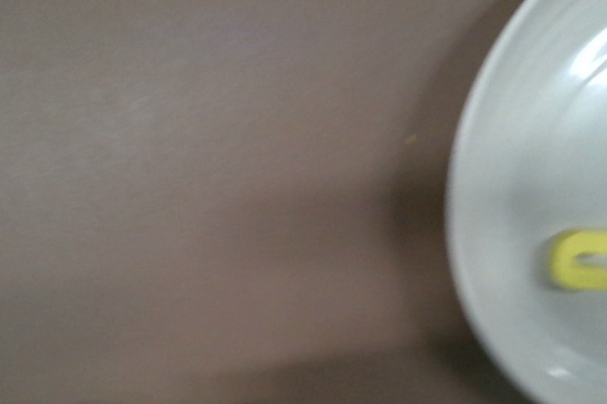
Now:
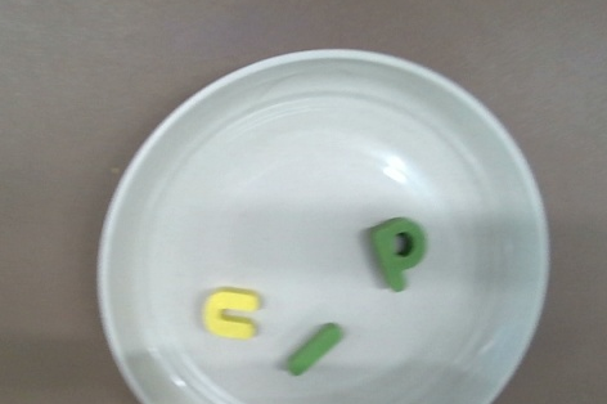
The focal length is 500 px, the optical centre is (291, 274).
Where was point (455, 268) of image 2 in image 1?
out of view
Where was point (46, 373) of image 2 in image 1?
[377, 394]
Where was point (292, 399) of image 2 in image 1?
out of view
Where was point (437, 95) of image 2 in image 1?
out of view
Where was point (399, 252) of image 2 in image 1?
out of view
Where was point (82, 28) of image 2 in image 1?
out of view
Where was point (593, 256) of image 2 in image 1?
out of view
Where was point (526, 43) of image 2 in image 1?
out of view
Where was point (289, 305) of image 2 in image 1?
out of view
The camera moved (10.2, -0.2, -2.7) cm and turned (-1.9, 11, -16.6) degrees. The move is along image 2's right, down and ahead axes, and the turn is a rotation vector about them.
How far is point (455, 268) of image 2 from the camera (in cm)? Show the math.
Match in image 1: out of view, so can't triangulate
Estimated depth ≈ 24.0 cm
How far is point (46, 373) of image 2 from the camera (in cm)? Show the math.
Match in image 1: (377, 394)
Lens distortion: small
With the camera's turn undone = (377, 394) rotated by (1.9, -11, 16.6) degrees = (246, 381)
Shift in x = 246 − 46 = 200 px
Pixels from centre = 246 − 291 = -45 px
Depth = (focal length × move right − pixels from centre × move ahead) ÷ shift = (500 × 10.2 − (-45) × (-2.7)) ÷ 200 = (5100 − 121.5) ÷ 200 = 4978.5 ÷ 200 = 24.9 cm
